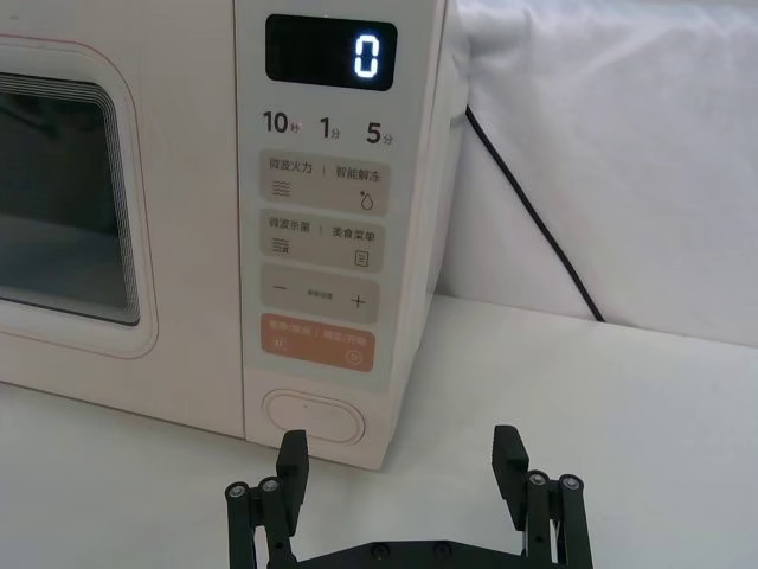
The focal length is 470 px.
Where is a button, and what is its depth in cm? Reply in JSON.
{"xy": [310, 417], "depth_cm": 24.7}
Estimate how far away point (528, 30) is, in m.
0.401
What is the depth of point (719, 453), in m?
0.309
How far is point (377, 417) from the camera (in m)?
0.239
